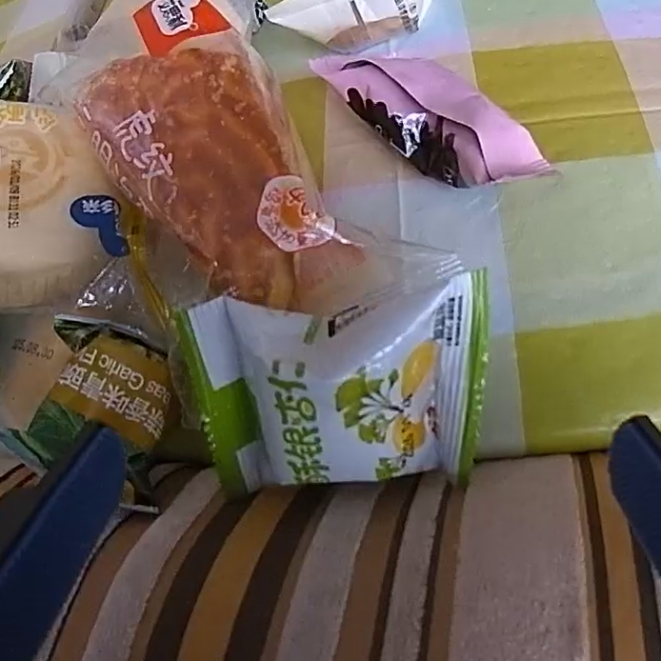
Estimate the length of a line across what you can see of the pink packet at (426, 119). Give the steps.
Actual span ≈ 3.1 cm
Opposite edges: (400, 153), (460, 78)
Span in the image = √((460 - 400)² + (153 - 78)²) = 96 px
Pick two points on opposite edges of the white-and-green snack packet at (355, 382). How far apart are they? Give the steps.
Actual span ≈ 6.9 cm
Opposite edges: (193, 391), (484, 375)
Span in the image = √((484 - 193)² + (391 - 375)²) = 291 px
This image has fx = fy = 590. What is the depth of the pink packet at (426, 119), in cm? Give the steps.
Distance from the camera = focal length · actual span / span in the image = 590 · 3.1 / 96 = 19.1 cm
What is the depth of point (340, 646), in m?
0.101
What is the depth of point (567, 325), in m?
0.159
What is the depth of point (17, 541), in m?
0.066
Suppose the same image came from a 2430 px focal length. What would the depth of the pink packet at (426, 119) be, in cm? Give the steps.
Distance from the camera = focal length · actual span / span in the image = 2430 · 3.1 / 96 = 78.5 cm
